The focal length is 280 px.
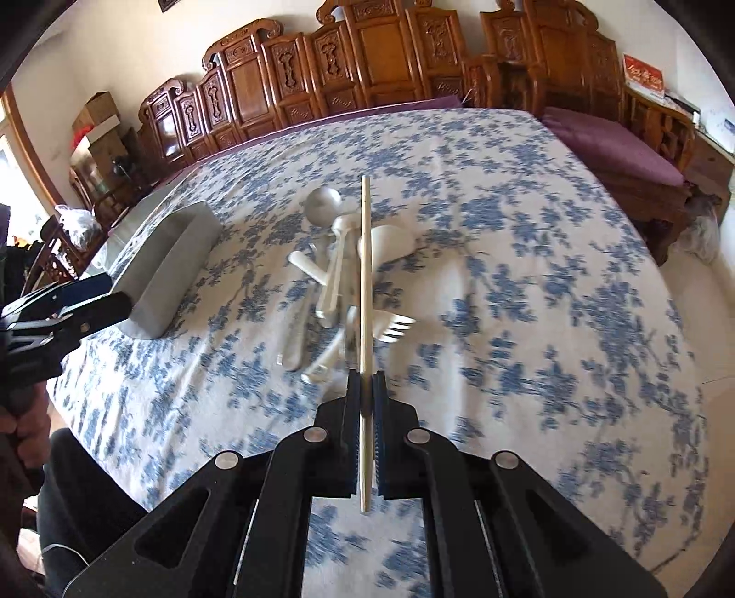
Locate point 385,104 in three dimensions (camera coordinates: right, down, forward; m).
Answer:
(0.088, -0.920, 1.017)

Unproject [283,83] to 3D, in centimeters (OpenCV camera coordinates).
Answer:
(-39.9, -110.2, 100.2)

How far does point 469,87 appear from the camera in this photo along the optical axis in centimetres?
78.3

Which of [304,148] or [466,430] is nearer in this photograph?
[466,430]

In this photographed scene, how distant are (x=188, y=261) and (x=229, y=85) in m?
1.430

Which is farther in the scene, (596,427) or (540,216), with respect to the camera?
(540,216)

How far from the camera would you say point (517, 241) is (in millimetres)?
237

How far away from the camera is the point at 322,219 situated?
11.26 inches

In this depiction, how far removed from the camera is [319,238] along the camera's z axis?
0.944ft

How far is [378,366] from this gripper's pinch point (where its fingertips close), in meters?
0.068

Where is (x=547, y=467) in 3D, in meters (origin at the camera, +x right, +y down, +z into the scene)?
(0.111, 0.095, 0.126)

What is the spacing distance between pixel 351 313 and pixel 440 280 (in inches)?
3.07

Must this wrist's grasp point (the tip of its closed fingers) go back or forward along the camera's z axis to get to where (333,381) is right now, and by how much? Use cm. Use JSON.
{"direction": "forward", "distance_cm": 6.8}

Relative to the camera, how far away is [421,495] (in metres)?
0.066

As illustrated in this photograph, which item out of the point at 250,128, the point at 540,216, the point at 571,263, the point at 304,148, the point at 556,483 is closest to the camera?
the point at 556,483

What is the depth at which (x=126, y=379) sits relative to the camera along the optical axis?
0.804ft

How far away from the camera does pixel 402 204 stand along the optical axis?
306 millimetres

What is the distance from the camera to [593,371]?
150 millimetres

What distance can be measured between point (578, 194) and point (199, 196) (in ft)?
2.345

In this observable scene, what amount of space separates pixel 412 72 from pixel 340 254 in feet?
3.888

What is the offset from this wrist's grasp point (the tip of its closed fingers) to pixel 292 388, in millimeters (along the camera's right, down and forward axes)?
(-55, 21, 72)

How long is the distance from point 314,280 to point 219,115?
5.182 feet

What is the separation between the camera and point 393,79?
926 millimetres

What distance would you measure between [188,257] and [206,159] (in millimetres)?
1442

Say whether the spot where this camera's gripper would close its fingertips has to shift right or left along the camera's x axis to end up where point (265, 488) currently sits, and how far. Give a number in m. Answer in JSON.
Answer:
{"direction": "left", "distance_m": 0.026}

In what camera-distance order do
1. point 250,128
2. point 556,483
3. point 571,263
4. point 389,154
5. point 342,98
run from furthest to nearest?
point 250,128 → point 342,98 → point 389,154 → point 571,263 → point 556,483

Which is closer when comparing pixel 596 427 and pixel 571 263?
pixel 596 427
